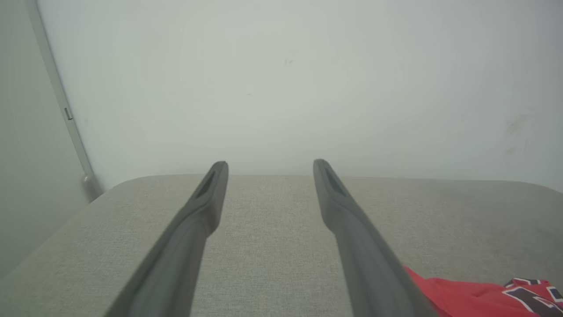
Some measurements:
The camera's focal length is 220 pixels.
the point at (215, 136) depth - 67.4 cm
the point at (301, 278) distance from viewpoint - 26.7 cm
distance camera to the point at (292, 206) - 40.1 cm
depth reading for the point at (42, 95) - 55.3 cm
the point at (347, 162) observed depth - 70.0 cm
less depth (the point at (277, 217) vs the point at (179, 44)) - the point at (277, 217)
